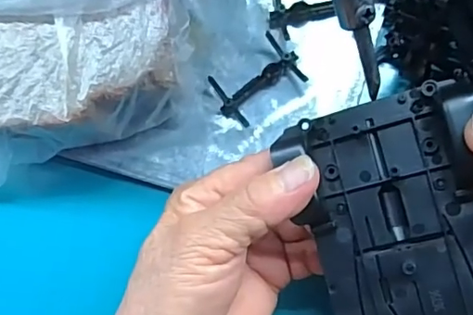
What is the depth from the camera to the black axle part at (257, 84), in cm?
29.2
